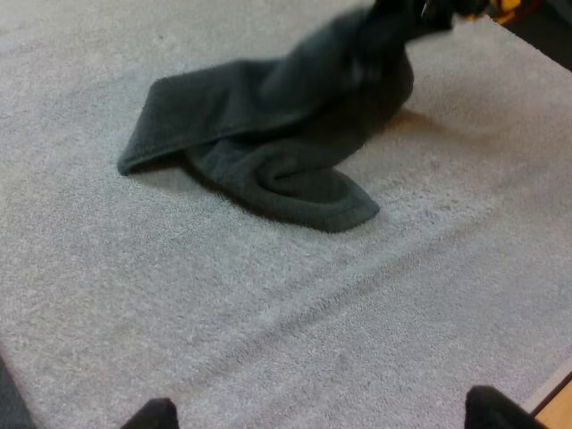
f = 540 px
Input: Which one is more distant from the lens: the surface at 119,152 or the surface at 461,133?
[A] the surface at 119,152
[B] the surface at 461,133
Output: B
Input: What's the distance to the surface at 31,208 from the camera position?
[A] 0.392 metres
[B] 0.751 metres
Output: A
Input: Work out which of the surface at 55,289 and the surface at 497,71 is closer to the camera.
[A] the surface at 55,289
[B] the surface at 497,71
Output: A
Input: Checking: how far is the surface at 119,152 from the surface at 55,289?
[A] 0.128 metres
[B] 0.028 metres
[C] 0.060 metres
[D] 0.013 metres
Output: A
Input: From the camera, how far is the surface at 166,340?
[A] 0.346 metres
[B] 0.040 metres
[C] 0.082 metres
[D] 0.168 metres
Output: A
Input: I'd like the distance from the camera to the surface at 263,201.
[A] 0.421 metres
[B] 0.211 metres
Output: A
